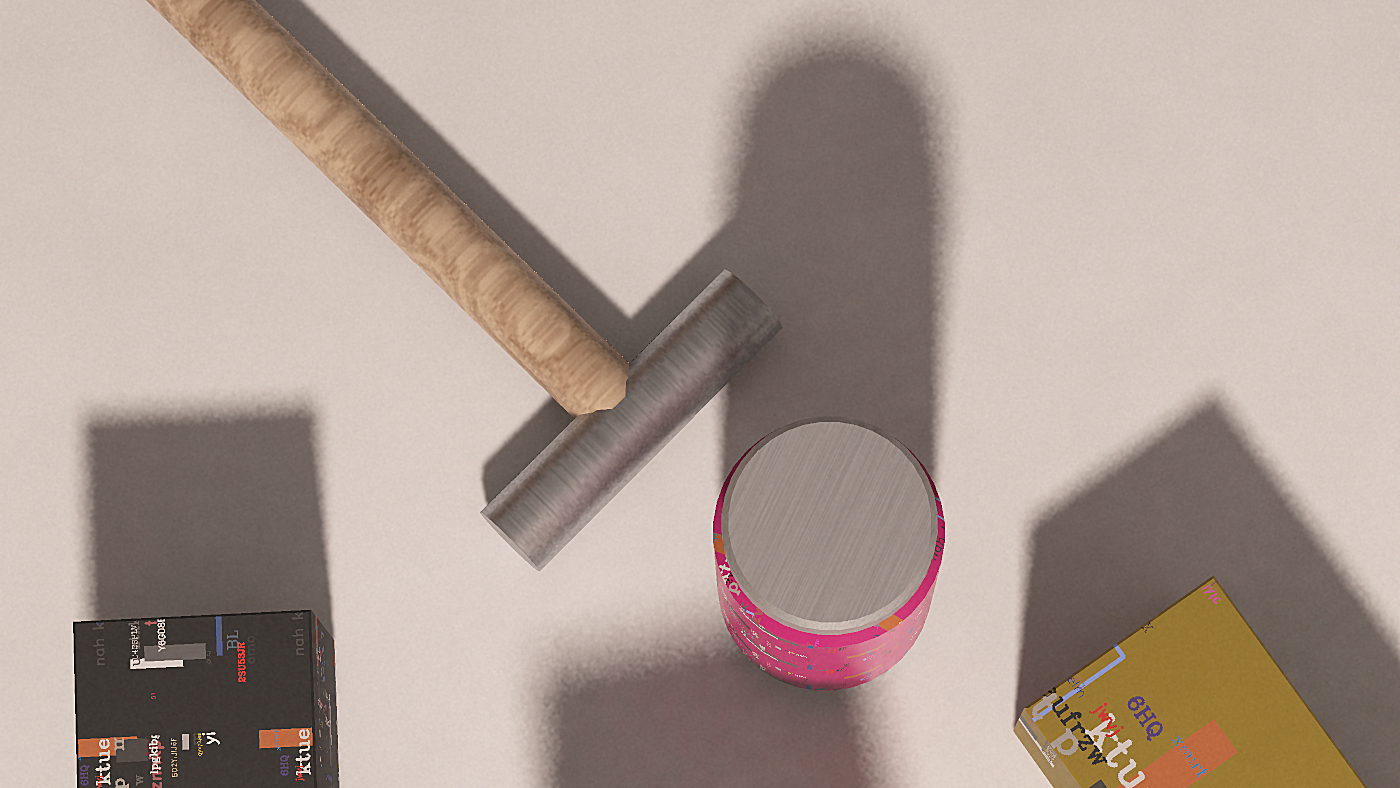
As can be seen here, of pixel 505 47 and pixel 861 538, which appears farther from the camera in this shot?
pixel 505 47

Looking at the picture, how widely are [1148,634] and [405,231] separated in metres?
0.272

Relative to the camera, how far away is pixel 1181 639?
1.404 metres

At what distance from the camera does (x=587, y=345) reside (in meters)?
1.470

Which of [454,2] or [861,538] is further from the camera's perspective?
[454,2]

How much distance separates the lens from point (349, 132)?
148.1 centimetres

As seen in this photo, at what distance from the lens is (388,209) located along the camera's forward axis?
147.9cm

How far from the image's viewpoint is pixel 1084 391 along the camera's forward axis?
4.884 feet

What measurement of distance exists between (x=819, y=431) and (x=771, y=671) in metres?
0.135

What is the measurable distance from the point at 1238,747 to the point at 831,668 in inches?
4.93

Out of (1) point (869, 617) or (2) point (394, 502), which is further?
(2) point (394, 502)

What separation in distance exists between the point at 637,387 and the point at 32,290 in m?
0.202

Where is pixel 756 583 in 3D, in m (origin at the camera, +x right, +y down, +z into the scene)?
(0.016, 0.055, 1.337)

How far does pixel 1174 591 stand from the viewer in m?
1.477

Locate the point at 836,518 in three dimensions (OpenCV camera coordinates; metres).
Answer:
(0.039, 0.036, 1.340)

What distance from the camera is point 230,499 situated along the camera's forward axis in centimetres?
148.7

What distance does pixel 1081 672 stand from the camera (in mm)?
1403
